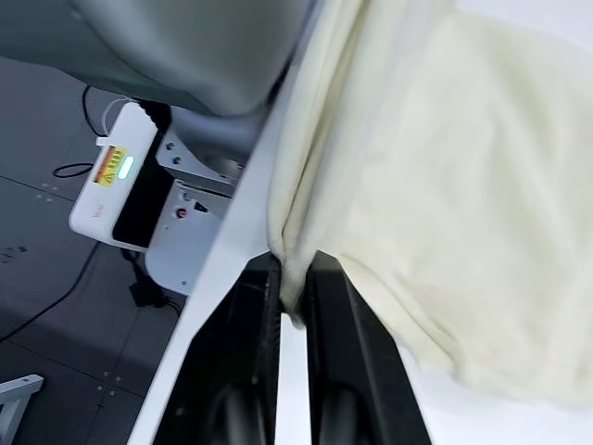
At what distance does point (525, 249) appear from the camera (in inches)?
6.48

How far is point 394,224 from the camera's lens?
166 mm

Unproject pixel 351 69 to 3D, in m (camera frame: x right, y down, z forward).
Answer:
(0.016, -0.048, 0.080)

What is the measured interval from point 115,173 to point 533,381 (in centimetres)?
77.6

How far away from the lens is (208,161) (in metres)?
0.280

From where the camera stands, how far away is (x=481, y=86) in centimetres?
18.5

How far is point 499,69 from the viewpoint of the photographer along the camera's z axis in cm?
18.6

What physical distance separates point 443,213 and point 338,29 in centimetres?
12.8

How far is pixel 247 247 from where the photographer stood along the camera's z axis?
18.3 centimetres

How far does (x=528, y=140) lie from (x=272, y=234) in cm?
19.2

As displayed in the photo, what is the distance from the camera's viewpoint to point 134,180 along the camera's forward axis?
25.40 inches

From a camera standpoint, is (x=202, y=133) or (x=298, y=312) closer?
(x=298, y=312)

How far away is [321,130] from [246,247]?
11.4cm

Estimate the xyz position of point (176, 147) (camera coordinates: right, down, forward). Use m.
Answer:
(-0.135, -0.103, 0.319)

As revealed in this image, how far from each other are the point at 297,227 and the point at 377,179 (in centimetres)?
10.6

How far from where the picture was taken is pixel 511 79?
184 millimetres

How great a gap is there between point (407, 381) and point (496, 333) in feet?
0.433

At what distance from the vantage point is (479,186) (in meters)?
0.174

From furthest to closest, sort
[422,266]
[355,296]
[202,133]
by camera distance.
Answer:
[202,133]
[422,266]
[355,296]

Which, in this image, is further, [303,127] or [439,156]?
[439,156]

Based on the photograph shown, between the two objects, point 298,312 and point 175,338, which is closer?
point 298,312

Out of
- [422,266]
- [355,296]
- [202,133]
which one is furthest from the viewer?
[202,133]

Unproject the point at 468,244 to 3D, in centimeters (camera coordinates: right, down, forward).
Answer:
(10.2, 0.3, 16.6)
